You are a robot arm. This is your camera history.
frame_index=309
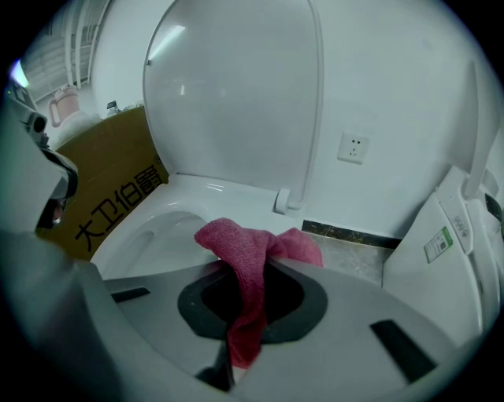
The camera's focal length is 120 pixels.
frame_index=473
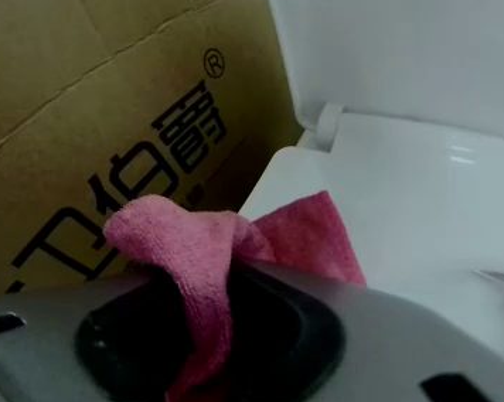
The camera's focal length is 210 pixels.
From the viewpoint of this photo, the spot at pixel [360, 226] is 124 mm away.
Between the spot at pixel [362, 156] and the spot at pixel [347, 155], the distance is 10 mm.
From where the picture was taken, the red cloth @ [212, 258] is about 85 mm away.
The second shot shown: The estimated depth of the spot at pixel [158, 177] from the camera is 201 mm.
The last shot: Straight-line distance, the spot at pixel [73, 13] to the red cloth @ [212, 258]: 186 mm.
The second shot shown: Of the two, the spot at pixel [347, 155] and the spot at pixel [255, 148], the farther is the spot at pixel [255, 148].
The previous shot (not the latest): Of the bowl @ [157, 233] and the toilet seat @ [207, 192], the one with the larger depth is the bowl.
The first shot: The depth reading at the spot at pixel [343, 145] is 300 mm.
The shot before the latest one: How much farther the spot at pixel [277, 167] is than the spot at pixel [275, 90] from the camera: 59 mm.
